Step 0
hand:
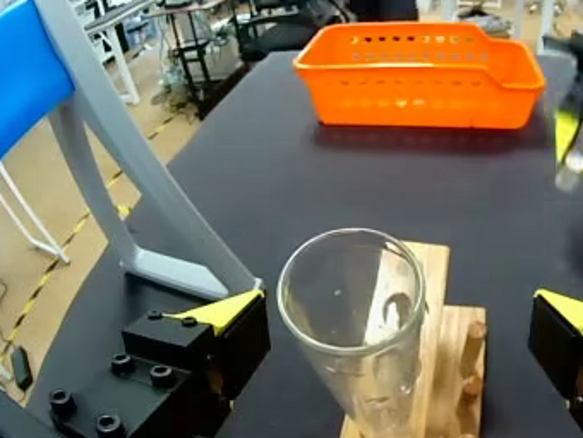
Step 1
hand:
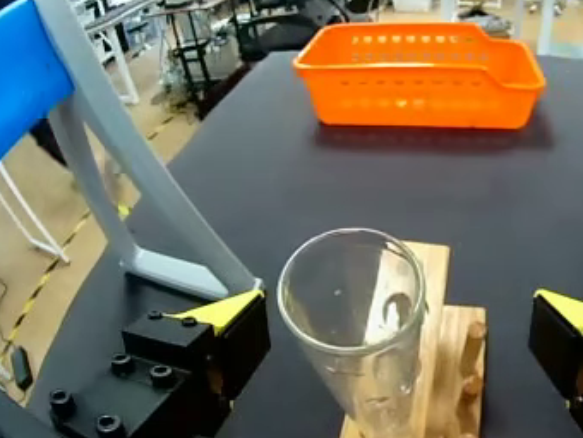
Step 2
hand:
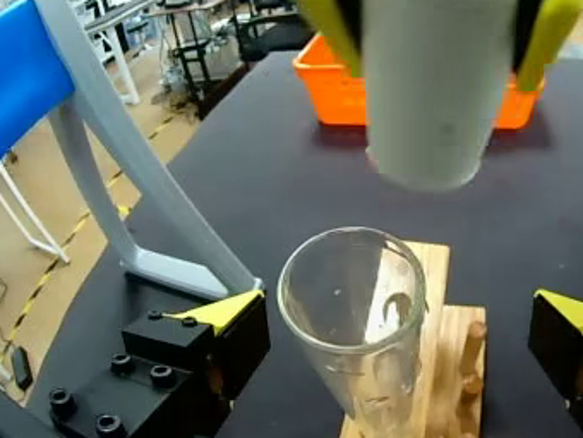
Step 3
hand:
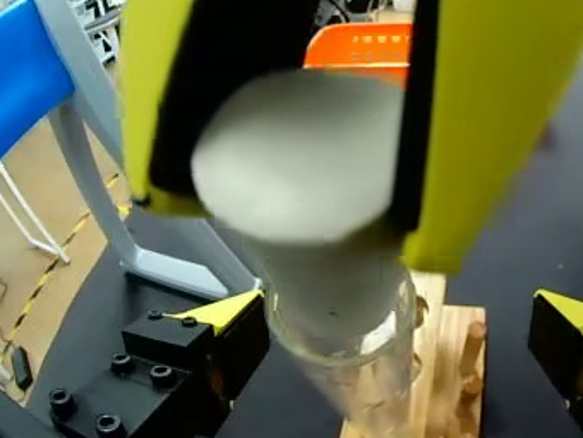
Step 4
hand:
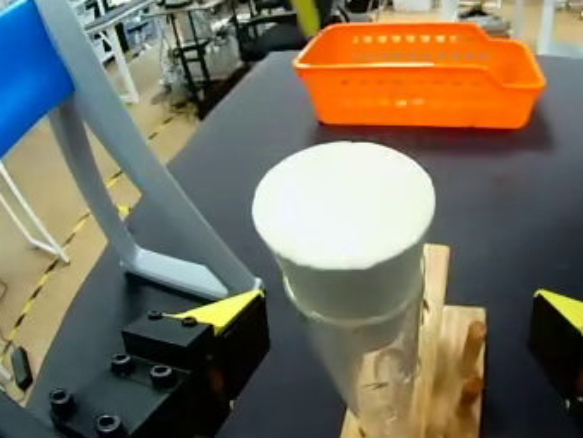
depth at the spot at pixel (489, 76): 0.31 m
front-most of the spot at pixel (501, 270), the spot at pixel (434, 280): the spot at pixel (434, 280)
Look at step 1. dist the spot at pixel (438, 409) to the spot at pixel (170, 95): 2.90 m
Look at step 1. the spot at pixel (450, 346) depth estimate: 0.22 m
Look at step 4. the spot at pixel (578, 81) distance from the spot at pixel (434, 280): 0.48 m
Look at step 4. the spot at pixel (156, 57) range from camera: 3.55 m
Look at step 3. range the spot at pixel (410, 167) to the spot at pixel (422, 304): 0.14 m
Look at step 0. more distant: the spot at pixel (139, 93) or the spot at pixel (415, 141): the spot at pixel (139, 93)
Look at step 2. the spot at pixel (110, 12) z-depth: 2.59 m
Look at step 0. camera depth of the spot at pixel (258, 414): 0.24 m
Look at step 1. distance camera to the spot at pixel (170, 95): 2.67 m
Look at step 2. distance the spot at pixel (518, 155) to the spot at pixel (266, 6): 2.90 m
